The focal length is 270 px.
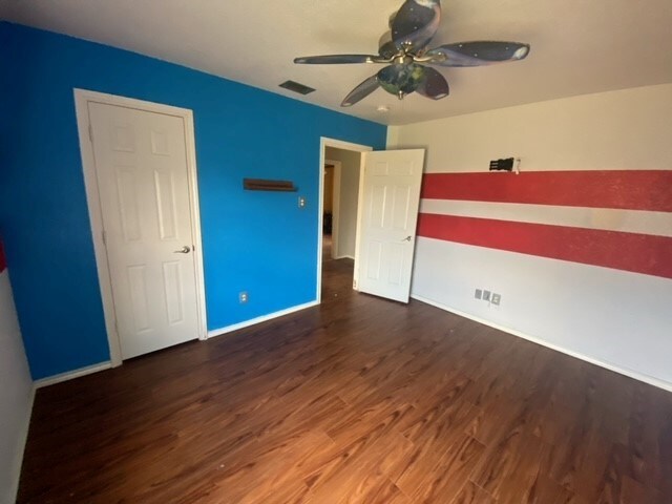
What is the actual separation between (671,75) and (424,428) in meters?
2.87

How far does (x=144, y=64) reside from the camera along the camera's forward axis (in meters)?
1.92

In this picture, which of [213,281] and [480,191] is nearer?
[213,281]

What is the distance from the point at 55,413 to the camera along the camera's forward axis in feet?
5.49

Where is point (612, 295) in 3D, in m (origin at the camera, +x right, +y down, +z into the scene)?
(2.33, 0.37, 2.29)

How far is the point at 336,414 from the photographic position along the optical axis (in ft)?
5.82

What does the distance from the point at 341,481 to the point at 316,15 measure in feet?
7.82

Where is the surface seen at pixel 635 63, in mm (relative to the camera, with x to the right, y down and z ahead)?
(1898, -1193, 1720)

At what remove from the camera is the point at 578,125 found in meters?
2.33

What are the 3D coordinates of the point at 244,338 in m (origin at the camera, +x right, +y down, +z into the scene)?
(-0.88, 0.83, 2.61)

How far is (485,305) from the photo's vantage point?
10.1ft

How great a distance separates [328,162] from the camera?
5359 millimetres

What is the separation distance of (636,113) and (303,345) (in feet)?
10.7

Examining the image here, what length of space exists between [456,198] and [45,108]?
3.57 m

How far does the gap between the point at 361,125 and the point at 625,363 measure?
3.47 meters

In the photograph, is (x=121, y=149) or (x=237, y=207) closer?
(x=121, y=149)

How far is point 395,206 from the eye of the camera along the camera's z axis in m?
3.45

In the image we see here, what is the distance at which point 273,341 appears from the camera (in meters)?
2.57

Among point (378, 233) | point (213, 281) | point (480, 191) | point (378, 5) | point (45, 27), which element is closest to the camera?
point (378, 5)

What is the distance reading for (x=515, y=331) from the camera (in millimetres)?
2871

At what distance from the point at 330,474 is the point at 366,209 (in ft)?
9.66

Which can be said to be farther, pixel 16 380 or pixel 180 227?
pixel 180 227

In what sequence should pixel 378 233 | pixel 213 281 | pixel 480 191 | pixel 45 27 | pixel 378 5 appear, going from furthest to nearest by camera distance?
pixel 378 233 > pixel 480 191 > pixel 213 281 > pixel 45 27 > pixel 378 5
